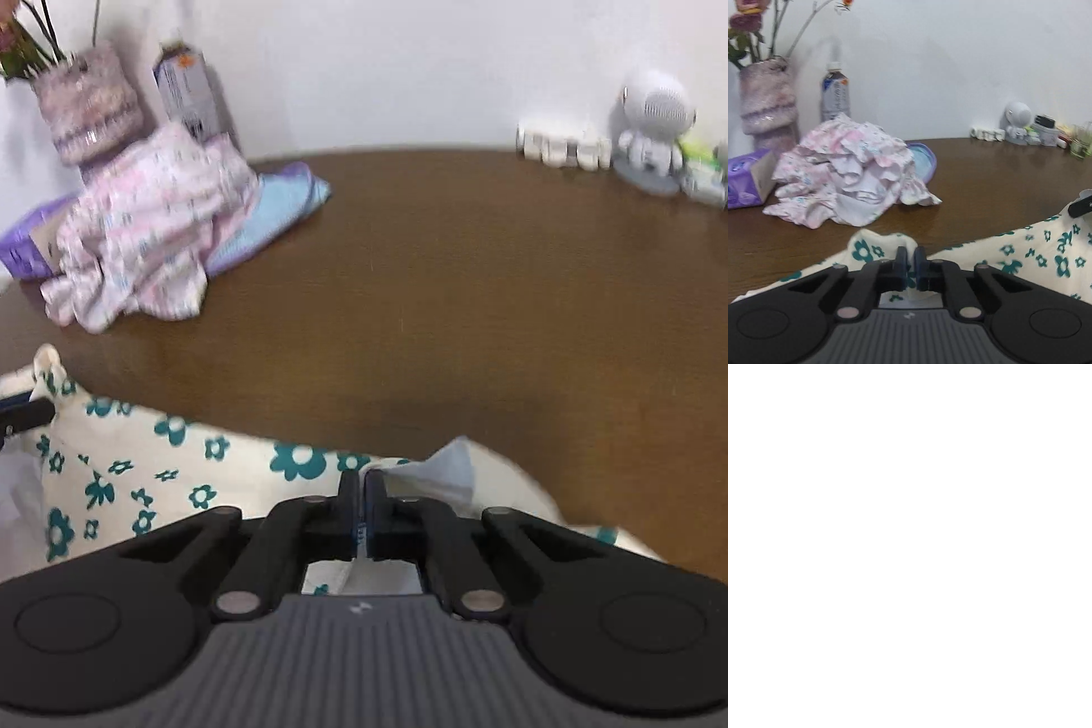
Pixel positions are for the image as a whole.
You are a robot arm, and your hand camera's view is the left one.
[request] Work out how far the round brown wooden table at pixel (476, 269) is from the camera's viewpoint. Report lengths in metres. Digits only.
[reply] 0.281
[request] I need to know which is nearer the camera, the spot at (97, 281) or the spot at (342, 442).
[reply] spot at (342, 442)
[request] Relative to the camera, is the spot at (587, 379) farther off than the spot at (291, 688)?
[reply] Yes
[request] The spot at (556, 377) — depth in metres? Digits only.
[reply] 0.213
